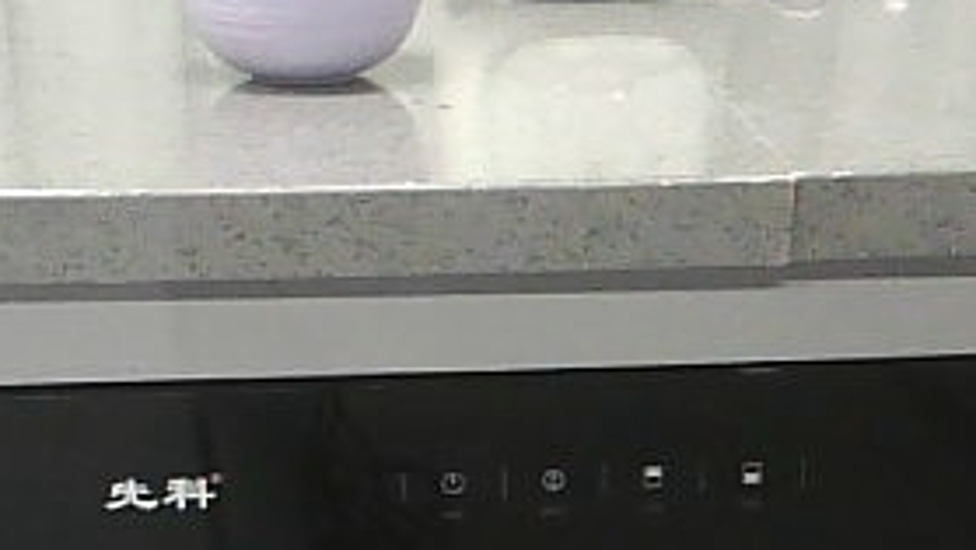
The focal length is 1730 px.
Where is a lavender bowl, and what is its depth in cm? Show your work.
Position in the image: (281, 8)
Edges: (187, 14), (414, 14)
Span in pixels = 414 - 187 = 227 px
Physical span ≈ 11.6 cm
Distance from the camera = focal length * physical span / span in pixels = 1730 * 11.6 / 227 = 88.4 cm
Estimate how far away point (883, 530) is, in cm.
83.3
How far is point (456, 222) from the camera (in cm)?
73.8
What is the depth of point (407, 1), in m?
0.892
